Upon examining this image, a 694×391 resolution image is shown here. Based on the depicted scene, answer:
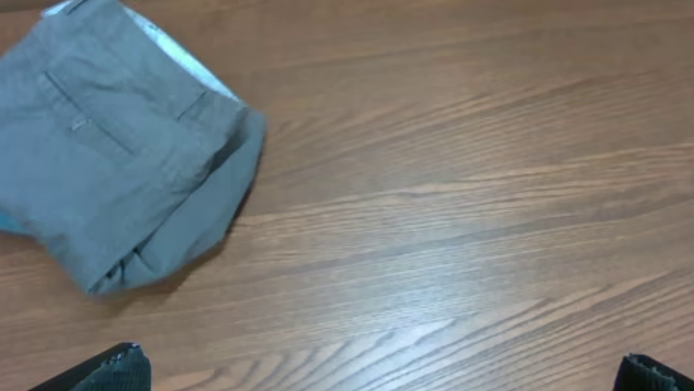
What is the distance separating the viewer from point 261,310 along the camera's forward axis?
1.739 feet

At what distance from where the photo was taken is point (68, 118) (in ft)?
1.659

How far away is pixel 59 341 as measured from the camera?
52.0 cm

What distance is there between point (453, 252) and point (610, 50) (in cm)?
40.2

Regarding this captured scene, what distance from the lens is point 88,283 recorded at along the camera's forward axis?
45.1cm

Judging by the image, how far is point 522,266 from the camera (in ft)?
1.788

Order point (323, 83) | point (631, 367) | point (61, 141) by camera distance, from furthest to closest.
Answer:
point (323, 83), point (61, 141), point (631, 367)

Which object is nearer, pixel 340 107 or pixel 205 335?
pixel 205 335

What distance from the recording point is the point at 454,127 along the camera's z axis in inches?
24.71

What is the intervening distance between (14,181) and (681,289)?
696mm

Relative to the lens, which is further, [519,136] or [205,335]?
[519,136]

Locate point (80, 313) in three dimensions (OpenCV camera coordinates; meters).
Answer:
(-0.278, 0.124, 0.533)

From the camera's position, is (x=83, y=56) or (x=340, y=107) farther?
(x=340, y=107)

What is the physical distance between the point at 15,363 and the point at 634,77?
0.823 meters

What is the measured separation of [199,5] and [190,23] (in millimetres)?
37

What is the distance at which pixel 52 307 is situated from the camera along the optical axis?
1.758ft

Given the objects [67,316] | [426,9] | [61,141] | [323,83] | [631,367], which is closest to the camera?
[631,367]

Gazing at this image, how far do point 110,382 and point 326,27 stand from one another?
67.5cm

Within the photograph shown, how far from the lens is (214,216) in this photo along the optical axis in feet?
1.710

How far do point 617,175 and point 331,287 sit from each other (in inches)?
15.14

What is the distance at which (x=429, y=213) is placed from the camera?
57.6 cm

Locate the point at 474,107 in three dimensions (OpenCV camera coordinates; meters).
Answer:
(0.170, -0.116, 0.642)

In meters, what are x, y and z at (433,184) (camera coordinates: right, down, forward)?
(0.106, -0.013, 0.593)
